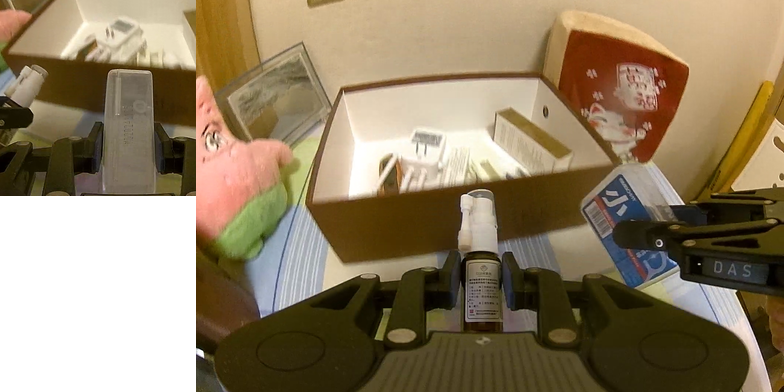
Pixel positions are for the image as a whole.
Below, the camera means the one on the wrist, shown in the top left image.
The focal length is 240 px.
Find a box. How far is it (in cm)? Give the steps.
Location: (128, 93)
Endpoints: (103, 131), (153, 133)
Span in pixels = √((153 − 103)² + (133 − 131)²) = 50 px
Real span ≈ 2.6 cm
Distance from the camera = focal length × real span / span in pixels = 240 × 2.6 / 50 = 12.5 cm
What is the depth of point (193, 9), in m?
0.43
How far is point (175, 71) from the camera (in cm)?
24.9
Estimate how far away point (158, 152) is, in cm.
10.8
